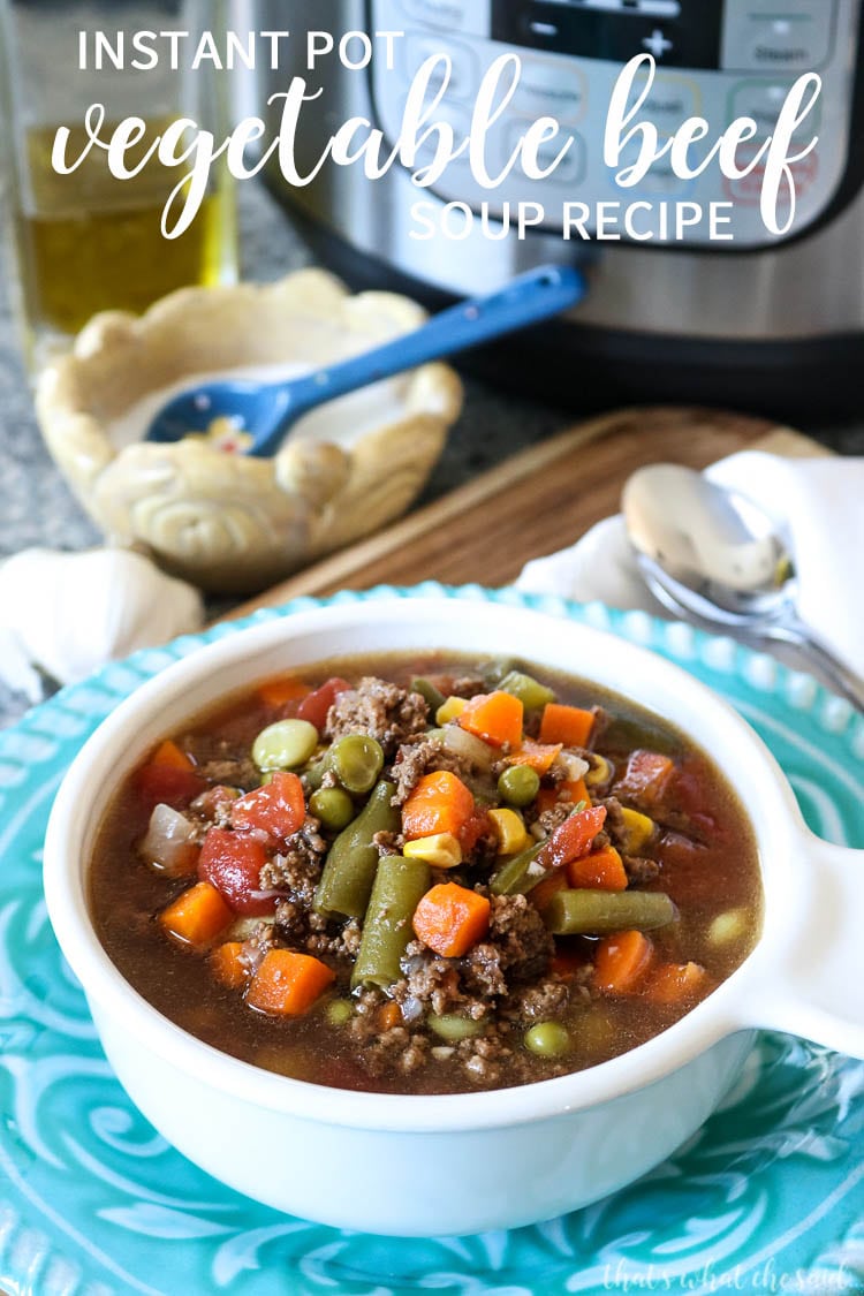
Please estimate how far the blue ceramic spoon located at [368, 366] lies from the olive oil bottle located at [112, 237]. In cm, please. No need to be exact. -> 10
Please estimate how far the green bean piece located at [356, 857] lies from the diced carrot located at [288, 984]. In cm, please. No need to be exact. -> 3
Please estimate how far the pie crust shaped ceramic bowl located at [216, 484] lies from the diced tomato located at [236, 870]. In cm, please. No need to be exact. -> 16
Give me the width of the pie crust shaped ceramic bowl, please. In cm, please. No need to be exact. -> 11
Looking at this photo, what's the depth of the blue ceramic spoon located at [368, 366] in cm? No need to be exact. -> 64
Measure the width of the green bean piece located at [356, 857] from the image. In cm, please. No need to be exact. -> 1
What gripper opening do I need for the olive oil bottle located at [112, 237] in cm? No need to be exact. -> 6
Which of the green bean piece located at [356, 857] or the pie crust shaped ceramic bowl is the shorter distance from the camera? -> green bean piece
